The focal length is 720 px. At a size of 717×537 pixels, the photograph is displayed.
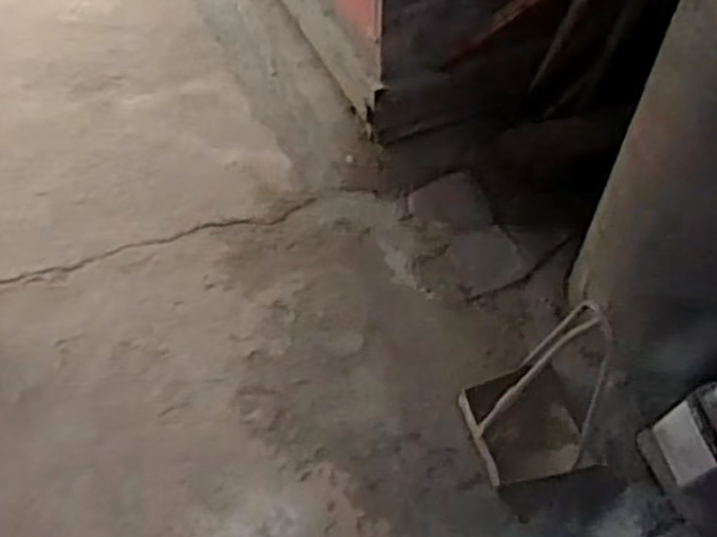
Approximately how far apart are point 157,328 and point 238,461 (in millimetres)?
449

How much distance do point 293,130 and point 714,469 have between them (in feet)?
5.225

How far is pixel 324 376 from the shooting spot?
1831mm

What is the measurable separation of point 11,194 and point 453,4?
141.8 cm

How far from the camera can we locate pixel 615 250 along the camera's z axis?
5.559ft

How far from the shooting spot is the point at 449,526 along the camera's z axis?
156.4 centimetres

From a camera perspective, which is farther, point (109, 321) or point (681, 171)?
point (109, 321)

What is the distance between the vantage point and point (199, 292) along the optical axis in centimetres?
199.1

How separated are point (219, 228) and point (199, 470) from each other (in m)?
0.766

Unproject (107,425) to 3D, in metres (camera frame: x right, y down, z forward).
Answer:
(-0.599, 0.378, 1.730)

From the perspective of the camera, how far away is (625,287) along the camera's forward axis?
170.5 centimetres

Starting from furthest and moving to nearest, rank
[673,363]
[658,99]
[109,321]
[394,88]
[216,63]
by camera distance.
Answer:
[216,63] → [394,88] → [109,321] → [673,363] → [658,99]

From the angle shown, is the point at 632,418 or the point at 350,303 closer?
the point at 632,418

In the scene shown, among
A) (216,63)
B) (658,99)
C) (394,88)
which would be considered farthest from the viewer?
(216,63)

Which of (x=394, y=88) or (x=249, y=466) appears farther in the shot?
(x=394, y=88)

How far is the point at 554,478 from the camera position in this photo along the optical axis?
62.72 inches

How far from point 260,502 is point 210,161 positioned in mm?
1142

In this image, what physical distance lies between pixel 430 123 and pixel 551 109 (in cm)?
36.5

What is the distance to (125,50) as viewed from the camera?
8.799ft

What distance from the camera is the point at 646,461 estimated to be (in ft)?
5.194

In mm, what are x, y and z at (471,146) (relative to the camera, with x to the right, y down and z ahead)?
(353, -376, 2269)

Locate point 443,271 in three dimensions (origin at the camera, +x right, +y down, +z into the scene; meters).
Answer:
(0.240, 0.012, 2.026)

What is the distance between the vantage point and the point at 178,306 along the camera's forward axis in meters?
1.963
